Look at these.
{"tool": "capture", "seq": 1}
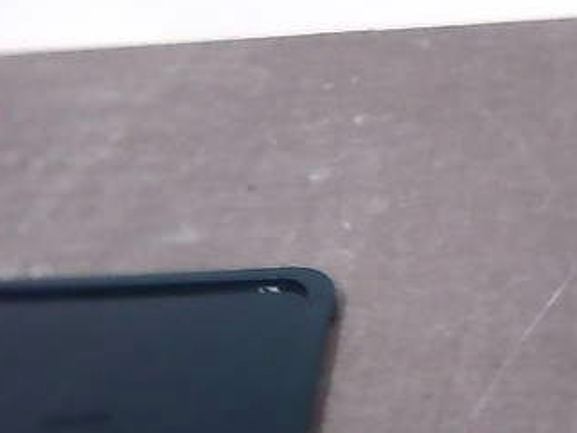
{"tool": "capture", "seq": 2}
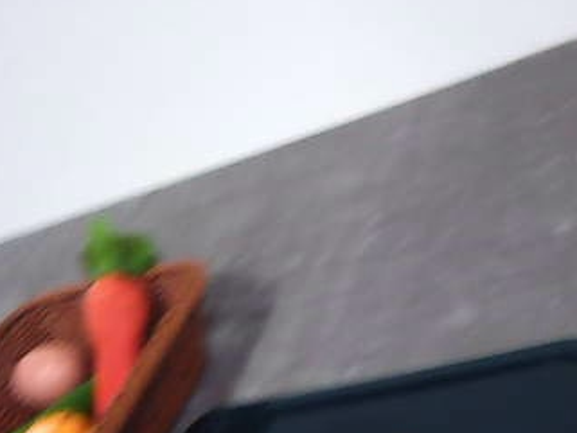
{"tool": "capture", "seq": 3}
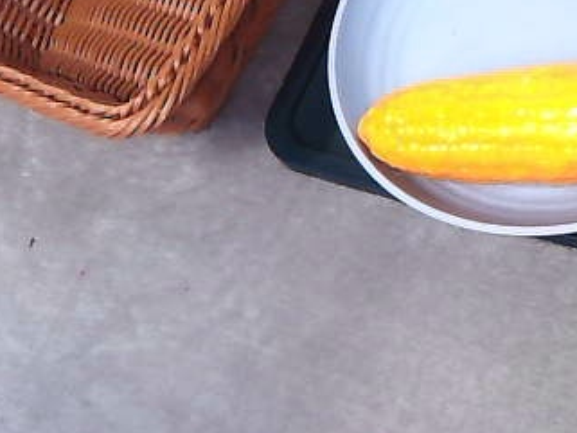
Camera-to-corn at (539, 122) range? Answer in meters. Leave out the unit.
0.291
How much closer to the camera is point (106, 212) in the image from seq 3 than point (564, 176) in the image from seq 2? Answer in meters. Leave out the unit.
0.105
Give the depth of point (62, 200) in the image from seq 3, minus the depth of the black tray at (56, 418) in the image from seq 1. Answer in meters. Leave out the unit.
0.130
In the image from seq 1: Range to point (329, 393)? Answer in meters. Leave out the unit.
0.315
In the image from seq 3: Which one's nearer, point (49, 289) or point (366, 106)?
point (366, 106)
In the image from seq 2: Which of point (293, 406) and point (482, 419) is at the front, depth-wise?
point (482, 419)
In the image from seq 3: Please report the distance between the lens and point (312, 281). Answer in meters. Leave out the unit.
0.363
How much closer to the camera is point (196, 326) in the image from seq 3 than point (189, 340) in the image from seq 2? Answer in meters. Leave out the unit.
0.166
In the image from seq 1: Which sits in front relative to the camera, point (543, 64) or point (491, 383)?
point (491, 383)
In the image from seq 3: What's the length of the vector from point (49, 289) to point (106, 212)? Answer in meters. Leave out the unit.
0.049
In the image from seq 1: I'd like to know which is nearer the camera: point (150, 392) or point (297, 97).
point (150, 392)
